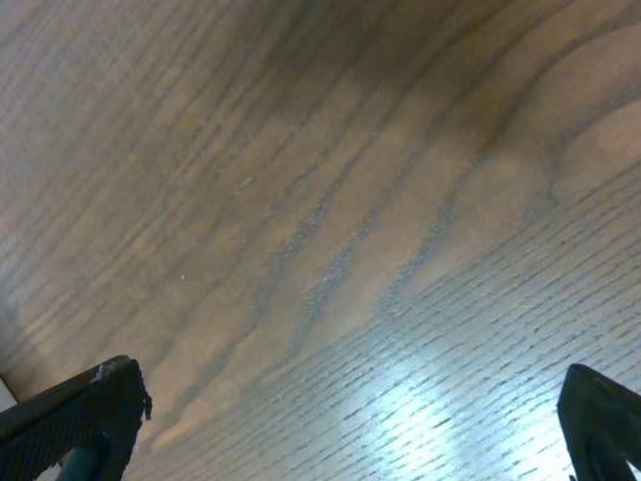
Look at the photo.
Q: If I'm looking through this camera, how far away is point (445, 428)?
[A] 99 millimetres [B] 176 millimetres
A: B
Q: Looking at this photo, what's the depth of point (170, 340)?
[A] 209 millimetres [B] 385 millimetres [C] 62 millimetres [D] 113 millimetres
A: A
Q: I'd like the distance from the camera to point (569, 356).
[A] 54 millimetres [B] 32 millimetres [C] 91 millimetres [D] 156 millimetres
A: D
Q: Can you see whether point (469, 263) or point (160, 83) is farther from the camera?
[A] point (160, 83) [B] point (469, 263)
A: A
